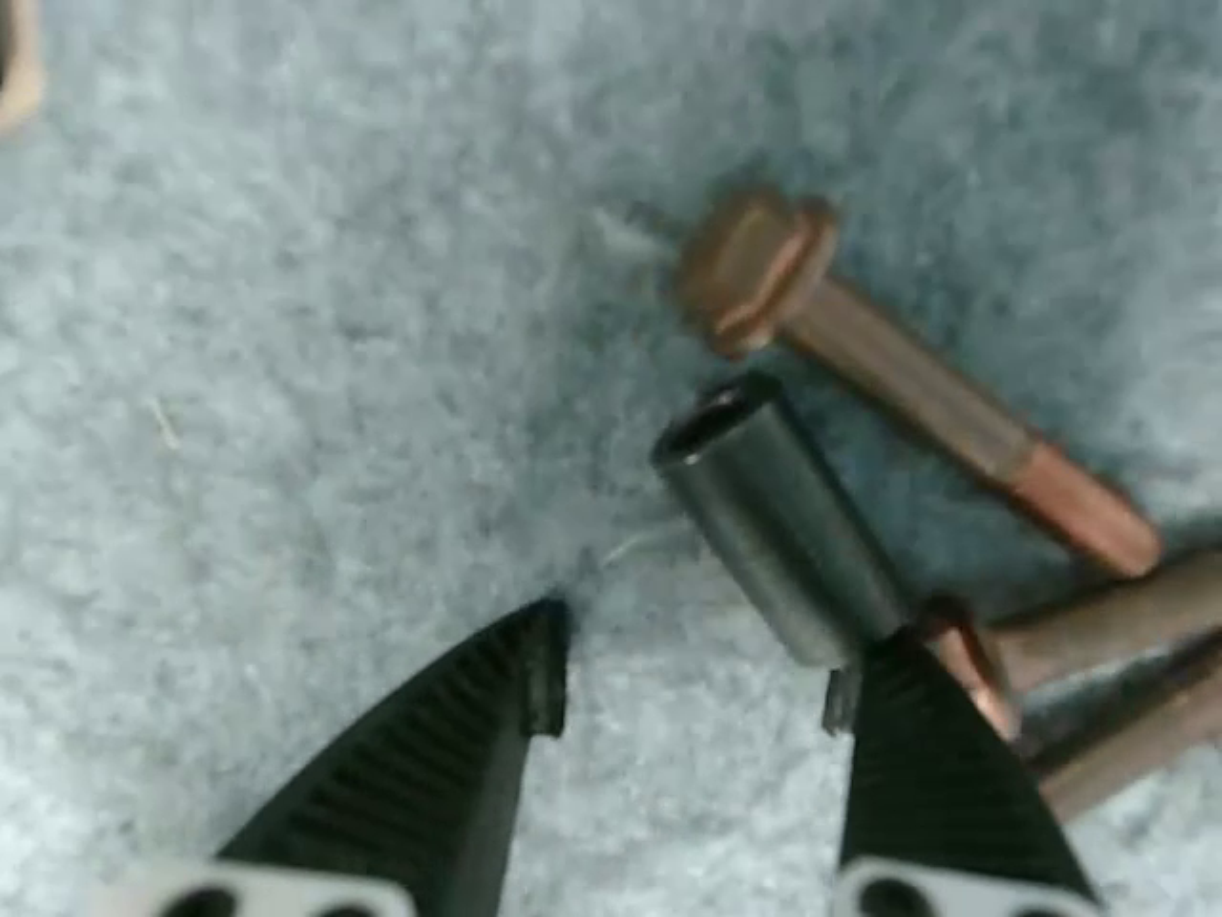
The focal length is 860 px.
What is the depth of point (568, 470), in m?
0.11
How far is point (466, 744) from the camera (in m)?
0.10
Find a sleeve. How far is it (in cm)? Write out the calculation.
Location: (783, 518)
Edge pixels: (703, 402), (860, 655)
Size in pixels = sqrt((860 - 703)**2 + (655 - 402)**2) = 298 px
Actual size ~ 4.0 cm
Depth = focal length * actual size / size in pixels = 860 * 4.0 / 298 = 11.5 cm
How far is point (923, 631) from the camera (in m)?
0.12
